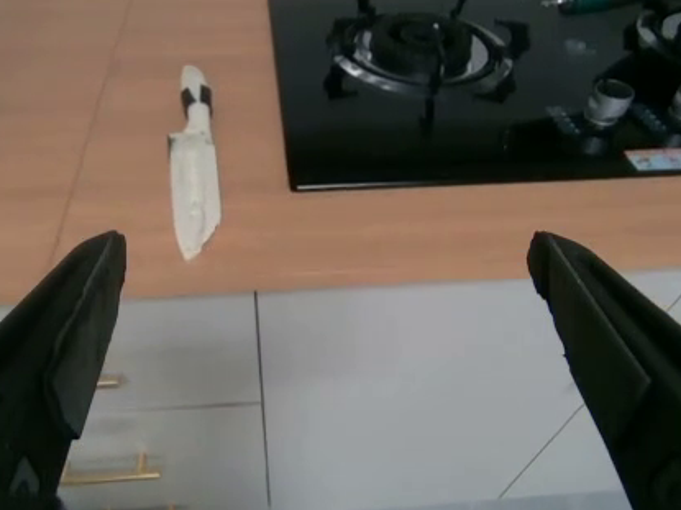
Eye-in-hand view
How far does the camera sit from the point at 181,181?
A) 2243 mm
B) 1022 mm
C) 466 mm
C) 466 mm
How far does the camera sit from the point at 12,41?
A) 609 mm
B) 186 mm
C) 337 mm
A) 609 mm
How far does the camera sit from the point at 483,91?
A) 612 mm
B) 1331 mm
A) 612 mm
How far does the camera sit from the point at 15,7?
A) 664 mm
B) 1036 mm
A) 664 mm
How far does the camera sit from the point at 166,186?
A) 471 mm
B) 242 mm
A) 471 mm
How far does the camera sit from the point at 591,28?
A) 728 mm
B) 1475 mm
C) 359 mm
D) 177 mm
A) 728 mm
